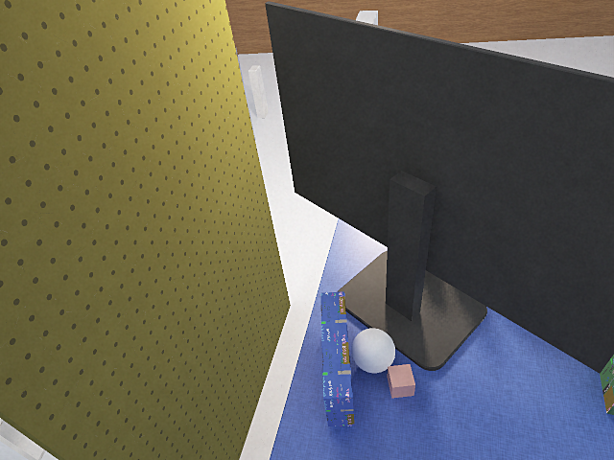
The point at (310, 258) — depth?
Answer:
about 184.8 cm
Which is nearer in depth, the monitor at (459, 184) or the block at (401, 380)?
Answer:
the monitor
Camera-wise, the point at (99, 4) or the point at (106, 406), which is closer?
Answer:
the point at (99, 4)
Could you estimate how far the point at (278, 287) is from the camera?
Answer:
about 150.6 cm
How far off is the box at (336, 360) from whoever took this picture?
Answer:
about 59.5 cm
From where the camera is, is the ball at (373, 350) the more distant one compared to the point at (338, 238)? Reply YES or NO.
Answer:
NO
